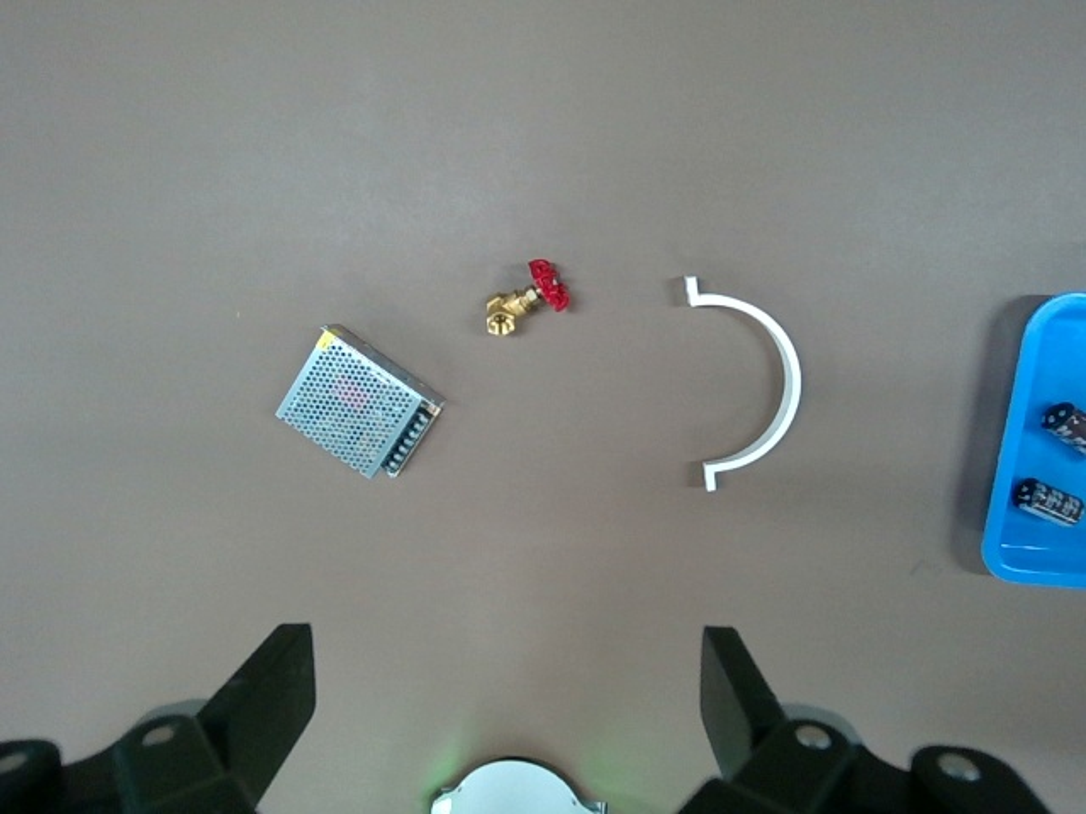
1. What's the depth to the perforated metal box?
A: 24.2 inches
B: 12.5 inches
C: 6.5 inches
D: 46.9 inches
A: 24.2 inches
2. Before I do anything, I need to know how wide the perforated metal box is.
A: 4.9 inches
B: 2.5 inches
A: 4.9 inches
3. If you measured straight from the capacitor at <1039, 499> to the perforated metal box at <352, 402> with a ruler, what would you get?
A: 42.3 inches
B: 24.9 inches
B: 24.9 inches
